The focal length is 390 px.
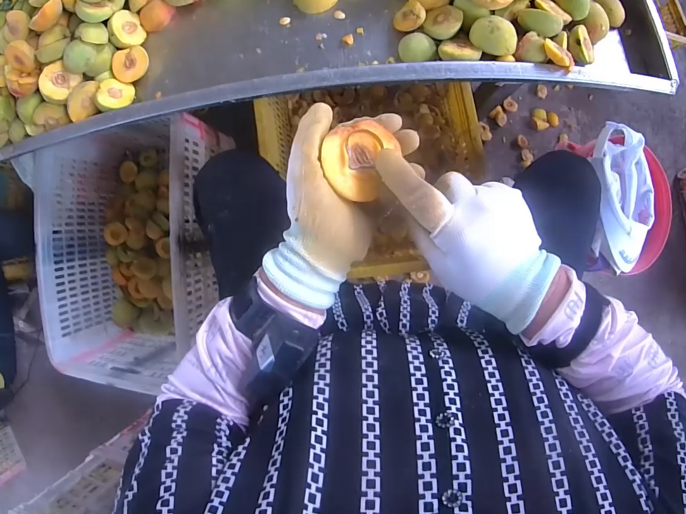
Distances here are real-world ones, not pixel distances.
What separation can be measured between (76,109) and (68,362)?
1.777 feet

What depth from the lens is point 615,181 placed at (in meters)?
0.518

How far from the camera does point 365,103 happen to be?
76.7cm

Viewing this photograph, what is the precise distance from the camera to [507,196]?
26.2 cm

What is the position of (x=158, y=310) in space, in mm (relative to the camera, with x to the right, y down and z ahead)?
(-464, 139, 898)

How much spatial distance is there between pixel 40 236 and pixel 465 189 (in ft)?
2.631

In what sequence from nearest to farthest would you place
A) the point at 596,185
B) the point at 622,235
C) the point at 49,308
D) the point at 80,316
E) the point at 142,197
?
the point at 596,185 → the point at 622,235 → the point at 49,308 → the point at 80,316 → the point at 142,197

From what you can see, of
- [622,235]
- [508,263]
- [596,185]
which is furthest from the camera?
[622,235]

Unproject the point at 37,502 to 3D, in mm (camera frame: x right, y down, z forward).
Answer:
(-549, 474, 439)

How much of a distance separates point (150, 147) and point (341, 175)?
0.782m

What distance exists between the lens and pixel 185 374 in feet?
0.966

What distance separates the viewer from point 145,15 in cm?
45.1

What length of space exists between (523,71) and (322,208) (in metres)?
0.322

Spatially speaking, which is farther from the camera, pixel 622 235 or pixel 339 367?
pixel 622 235

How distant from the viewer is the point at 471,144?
0.590 m

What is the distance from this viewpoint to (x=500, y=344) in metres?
0.290

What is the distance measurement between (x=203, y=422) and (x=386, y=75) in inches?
15.48

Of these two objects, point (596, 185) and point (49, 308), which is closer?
point (596, 185)

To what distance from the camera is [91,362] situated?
684mm

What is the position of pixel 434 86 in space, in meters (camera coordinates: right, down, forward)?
(0.198, -0.356, 0.747)

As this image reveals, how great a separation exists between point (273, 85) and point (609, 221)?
54.5cm

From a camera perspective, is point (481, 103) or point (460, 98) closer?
point (460, 98)

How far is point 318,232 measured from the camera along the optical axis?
0.907ft
